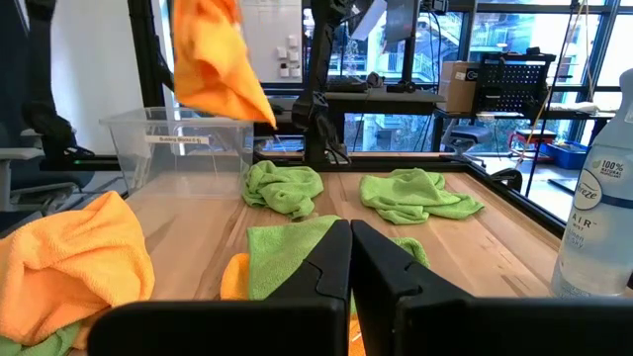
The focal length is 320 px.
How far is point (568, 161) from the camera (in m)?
3.55
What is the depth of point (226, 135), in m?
0.56
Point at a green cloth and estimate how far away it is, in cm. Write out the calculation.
Location: (282, 187)
Opposite edges: (246, 180), (313, 196)
Span in the image = sqrt((313 - 246)^2 + (196 - 180)^2) = 69 px
True span ≈ 12.7 cm
Distance from the camera = focal length * true span / span in the image = 320 * 12.7 / 69 = 58.9 cm
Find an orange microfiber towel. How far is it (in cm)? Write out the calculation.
Location: (75, 263)
Opposite edges: (45, 218), (85, 318)
Span in the image = sqrt((85 - 45)^2 + (318 - 218)^2) = 108 px
True span ≈ 10.1 cm
Distance from the camera = focal length * true span / span in the image = 320 * 10.1 / 108 = 29.9 cm
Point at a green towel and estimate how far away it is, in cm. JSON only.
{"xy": [407, 196], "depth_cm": 57.3}
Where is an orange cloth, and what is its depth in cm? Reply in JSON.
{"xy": [233, 285], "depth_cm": 35.0}
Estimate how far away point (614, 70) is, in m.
3.60
